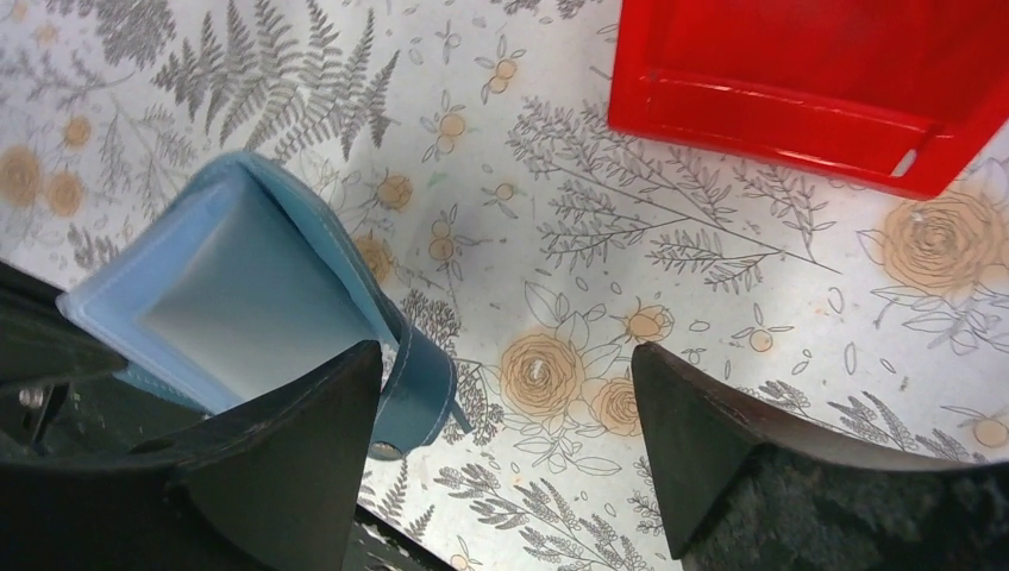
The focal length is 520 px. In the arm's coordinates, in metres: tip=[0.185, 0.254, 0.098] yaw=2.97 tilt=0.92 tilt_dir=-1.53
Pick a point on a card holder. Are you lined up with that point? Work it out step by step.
Card holder: at (239, 296)
Where the gripper would land if it went straight down: (564, 333)
Error right in the picture ≈ -0.084 m
Error up in the picture ≈ 0.017 m
Picture right, in the arm's axes = (cos(yaw), sin(yaw)) = (cos(2.97), sin(2.97)) = (-0.985, 0.171)
Picture up, in the arm's axes = (-sin(yaw), cos(yaw)) = (-0.171, -0.985)
Move = error right × picture right + error up × picture up = -0.084 × (-0.985, 0.171) + 0.017 × (-0.171, -0.985) = (0.080, -0.031) m
New position = tip + move = (0.185, 0.254) + (0.080, -0.031) = (0.265, 0.223) m
Length of the move = √(0.080² + (-0.031)²) = 0.086 m
Lined up (within 0.02 m)? 0.086 ≥ 0.02, so no
